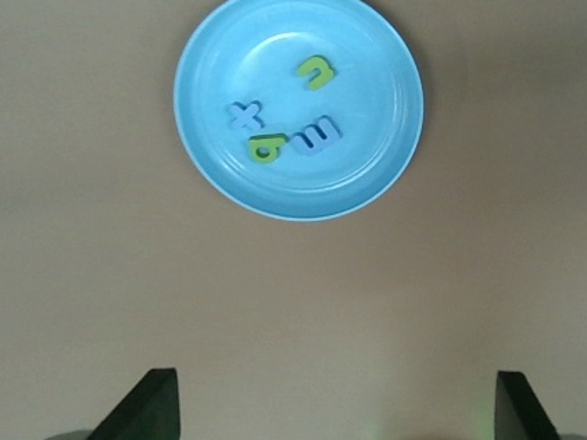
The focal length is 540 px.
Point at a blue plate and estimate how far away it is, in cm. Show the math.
Pixel: (300, 106)
Endpoints: (175, 102), (422, 102)
Apparent size = 422 − 175 = 247 px
Actual size ≈ 19.7 cm
Distance from the camera = focal length × actual size ÷ apparent size = 540 × 19.7 ÷ 247 = 43.1 cm
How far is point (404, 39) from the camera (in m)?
0.437
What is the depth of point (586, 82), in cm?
46.1
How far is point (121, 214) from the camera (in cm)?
49.7
